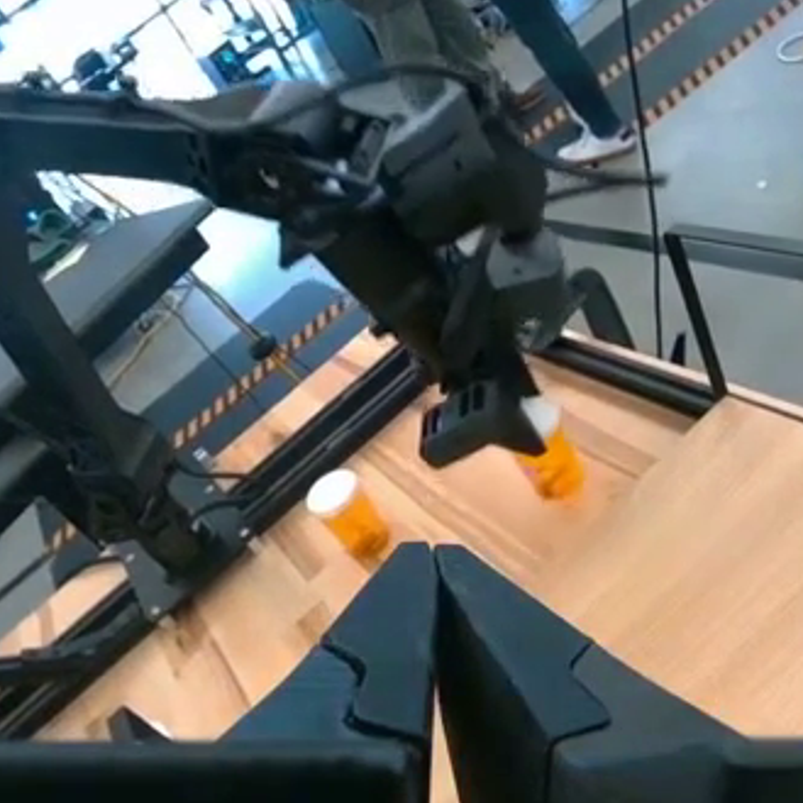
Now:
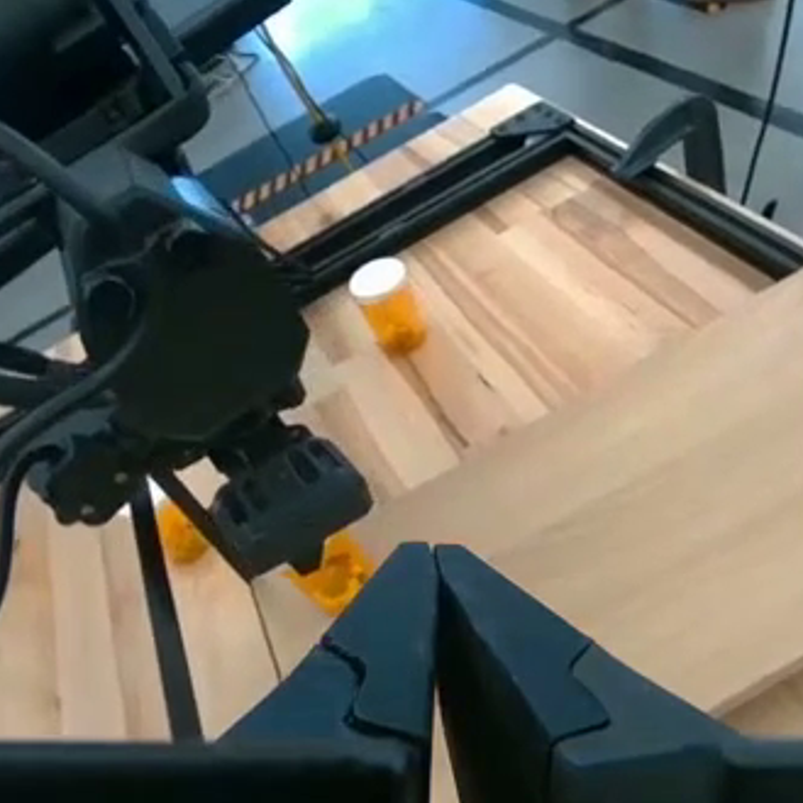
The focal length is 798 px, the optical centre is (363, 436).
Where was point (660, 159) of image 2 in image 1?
[565, 328]
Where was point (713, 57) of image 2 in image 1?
[599, 209]
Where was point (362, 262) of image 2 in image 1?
[315, 478]
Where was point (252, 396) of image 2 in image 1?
moved
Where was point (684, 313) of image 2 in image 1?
[621, 465]
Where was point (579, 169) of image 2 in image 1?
hidden
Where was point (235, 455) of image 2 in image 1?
moved
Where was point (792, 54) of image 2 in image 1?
[666, 194]
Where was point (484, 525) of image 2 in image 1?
hidden
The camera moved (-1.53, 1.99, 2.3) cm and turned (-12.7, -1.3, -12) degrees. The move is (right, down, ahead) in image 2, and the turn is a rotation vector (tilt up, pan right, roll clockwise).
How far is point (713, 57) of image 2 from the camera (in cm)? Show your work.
Same point in image 1: (599, 209)
Lens distortion: small
Corrected for the turn = (599, 209) rotated by (12.7, 1.3, 12) degrees = (706, 64)
Parallax in x = 706 - 713 = -7 px, too small to triangulate
Depth ~ 238.1 cm
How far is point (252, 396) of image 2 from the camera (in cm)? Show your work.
Same point in image 1: it moved, so can't triangulate
Depth ~ 25.3 cm
